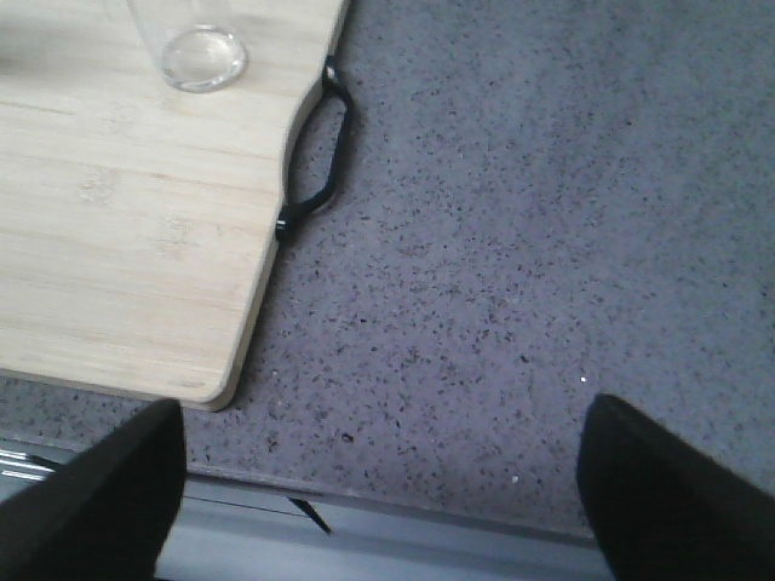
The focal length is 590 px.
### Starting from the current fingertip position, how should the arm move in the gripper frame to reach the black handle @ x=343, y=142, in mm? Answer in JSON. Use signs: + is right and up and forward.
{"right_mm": -22, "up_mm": 30, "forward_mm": 202}

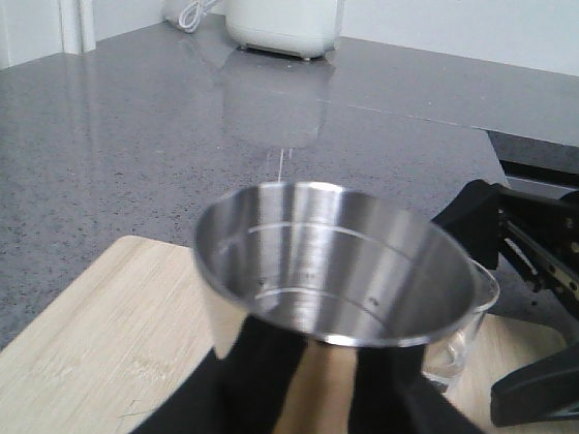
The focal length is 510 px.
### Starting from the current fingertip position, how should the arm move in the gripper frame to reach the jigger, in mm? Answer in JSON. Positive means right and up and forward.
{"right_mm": 6, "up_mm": 19, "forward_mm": -2}

